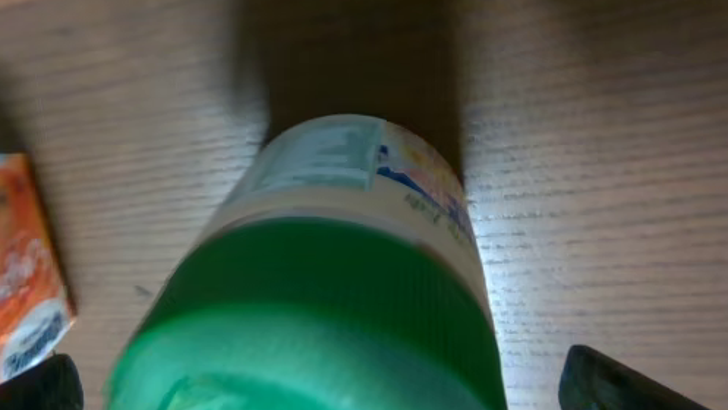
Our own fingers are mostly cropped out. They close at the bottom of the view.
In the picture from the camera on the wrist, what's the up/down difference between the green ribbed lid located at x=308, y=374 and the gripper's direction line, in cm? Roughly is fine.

3 cm up

